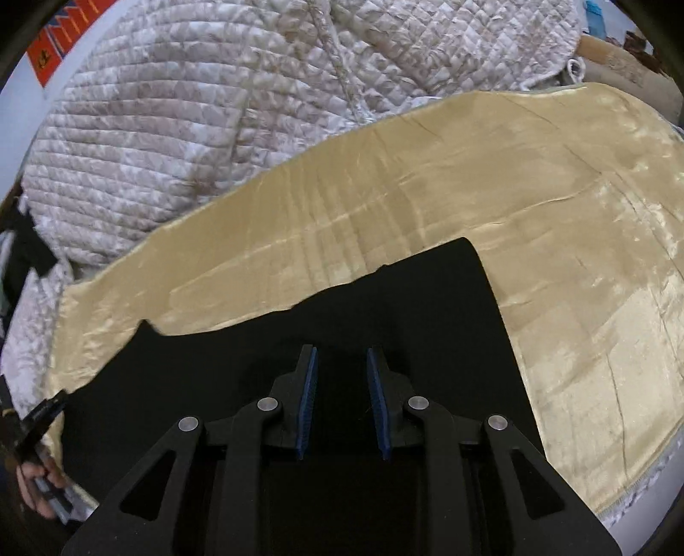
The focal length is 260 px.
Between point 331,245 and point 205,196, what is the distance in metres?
0.33

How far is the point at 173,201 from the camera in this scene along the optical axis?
1.283 ft

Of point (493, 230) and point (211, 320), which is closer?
point (493, 230)

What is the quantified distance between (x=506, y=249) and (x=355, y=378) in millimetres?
130

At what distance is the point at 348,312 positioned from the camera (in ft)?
0.45

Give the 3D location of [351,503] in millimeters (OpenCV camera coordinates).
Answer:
(5, 94, 85)

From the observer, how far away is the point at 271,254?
0.783 ft

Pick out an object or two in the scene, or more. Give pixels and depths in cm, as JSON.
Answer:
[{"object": "black pants", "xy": [428, 321], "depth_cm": 11.9}, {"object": "quilted grey-white blanket", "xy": [214, 107], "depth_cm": 29.3}, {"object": "golden sheet", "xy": [428, 171], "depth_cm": 22.3}]

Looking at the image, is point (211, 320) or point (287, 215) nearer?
point (211, 320)

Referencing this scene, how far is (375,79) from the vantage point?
32.1cm

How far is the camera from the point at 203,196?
0.40 meters

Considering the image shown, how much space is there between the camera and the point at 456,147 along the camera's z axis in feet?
0.75

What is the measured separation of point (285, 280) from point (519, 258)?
17.8 cm

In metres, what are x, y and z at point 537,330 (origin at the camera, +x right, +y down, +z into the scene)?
(0.110, 0.024, 0.115)

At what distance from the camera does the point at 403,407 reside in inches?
2.76

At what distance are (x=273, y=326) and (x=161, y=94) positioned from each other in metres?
0.43

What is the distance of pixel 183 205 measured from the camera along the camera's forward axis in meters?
0.40

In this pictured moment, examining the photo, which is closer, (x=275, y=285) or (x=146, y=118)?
(x=275, y=285)
